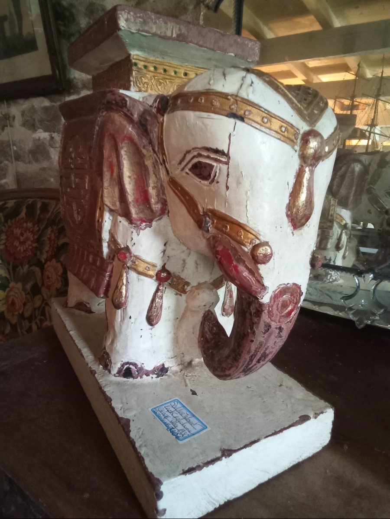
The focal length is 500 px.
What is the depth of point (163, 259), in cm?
66.2
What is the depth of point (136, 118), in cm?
59.3
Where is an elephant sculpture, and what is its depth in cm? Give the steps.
Pixel: (194, 216)
Edges: (150, 374), (236, 68)
Apparent span = √((236 - 150)² + (374 - 68)²) = 318 px
Actual span ≈ 37.0 cm
Depth = focal length · actual span / apparent span = 500 · 37.0 / 318 = 58.2 cm
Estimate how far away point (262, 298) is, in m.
0.53
